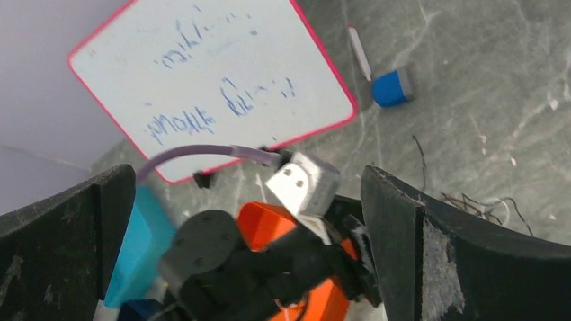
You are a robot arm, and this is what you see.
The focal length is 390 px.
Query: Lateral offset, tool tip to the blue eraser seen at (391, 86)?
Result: right 0.181 meters
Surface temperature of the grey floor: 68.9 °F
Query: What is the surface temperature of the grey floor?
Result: The surface temperature of the grey floor is 68.9 °F.
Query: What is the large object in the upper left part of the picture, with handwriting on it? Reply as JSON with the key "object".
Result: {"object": "whiteboard"}
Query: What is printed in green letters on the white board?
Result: The writing is blue, not green.
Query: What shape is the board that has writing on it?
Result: Rectangular with rounded corners
